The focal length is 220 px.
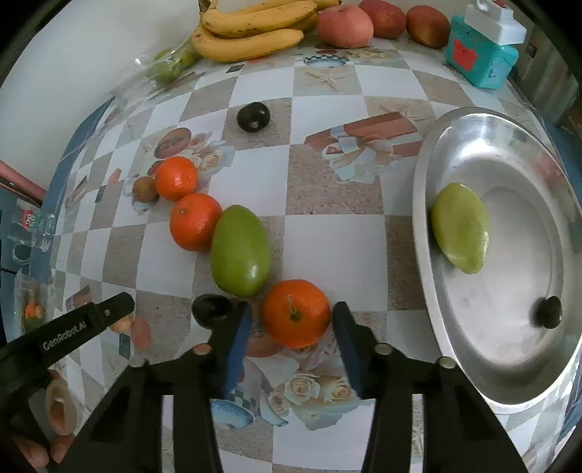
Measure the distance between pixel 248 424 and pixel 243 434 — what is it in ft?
0.040

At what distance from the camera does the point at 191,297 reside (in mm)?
150

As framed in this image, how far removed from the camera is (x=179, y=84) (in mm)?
235

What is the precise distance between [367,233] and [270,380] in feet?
0.371

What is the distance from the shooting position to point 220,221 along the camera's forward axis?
4.97 inches

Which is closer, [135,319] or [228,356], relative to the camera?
[228,356]

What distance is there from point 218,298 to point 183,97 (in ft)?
0.857

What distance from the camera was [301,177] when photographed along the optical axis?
0.507 feet

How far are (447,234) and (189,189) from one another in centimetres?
18.0

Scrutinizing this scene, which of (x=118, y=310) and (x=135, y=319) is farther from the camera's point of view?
(x=135, y=319)

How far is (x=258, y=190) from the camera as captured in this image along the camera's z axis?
0.160 meters

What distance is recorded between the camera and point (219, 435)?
4.71 inches

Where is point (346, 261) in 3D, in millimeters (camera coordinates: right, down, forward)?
(35, 7, 135)

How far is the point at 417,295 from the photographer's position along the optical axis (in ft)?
0.396

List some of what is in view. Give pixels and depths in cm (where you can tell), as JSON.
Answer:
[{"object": "metal tray", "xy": [429, 174], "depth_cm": 10.8}, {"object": "teal toy box", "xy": [479, 54]}, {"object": "pale green mango", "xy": [460, 233], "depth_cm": 9.7}, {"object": "dark plum", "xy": [213, 309], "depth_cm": 12.4}, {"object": "tangerine", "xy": [295, 312], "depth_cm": 10.7}]

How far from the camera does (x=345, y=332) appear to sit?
0.309ft

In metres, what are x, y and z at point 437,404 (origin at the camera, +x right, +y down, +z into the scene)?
(0.048, 0.050, 0.047)

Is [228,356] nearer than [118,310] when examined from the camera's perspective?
Yes
